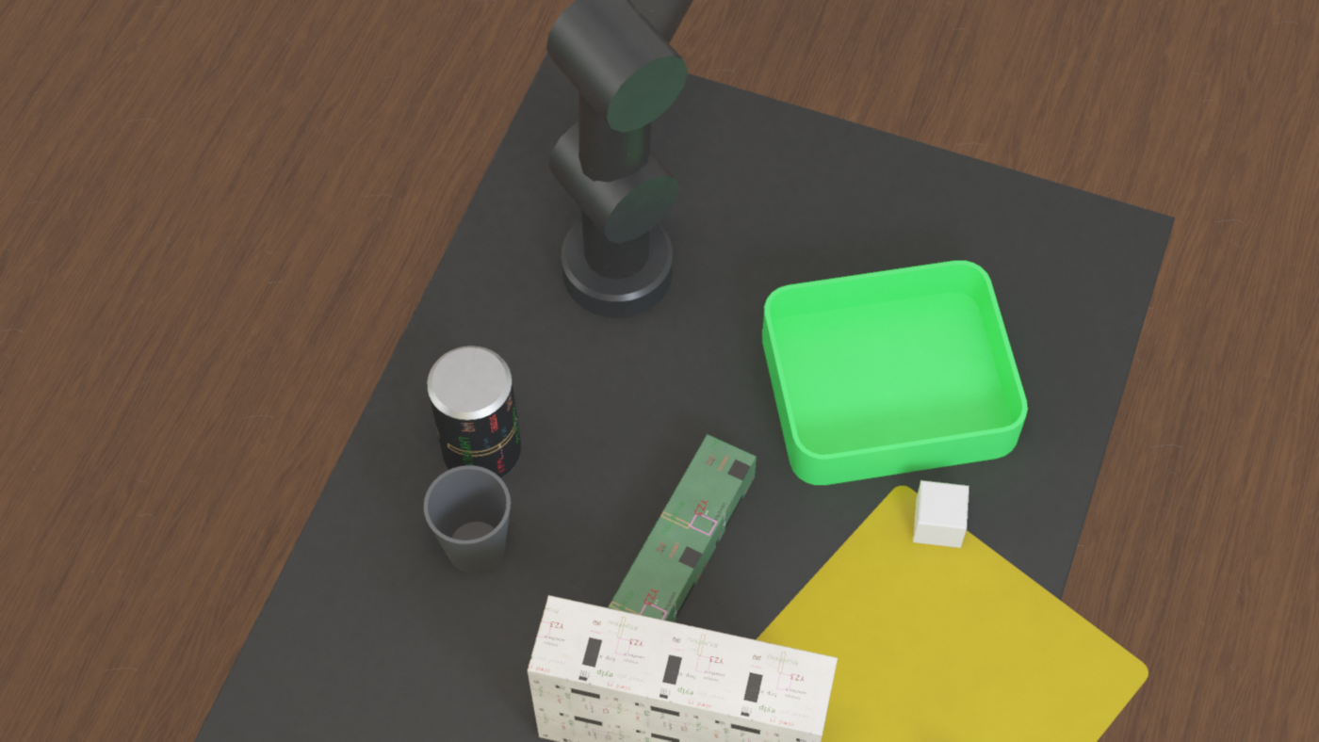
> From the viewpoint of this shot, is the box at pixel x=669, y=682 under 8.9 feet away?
Yes.
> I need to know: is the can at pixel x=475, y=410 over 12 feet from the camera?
No.
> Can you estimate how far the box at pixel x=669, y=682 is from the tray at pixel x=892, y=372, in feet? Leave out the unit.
1.3
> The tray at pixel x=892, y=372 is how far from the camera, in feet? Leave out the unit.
5.5
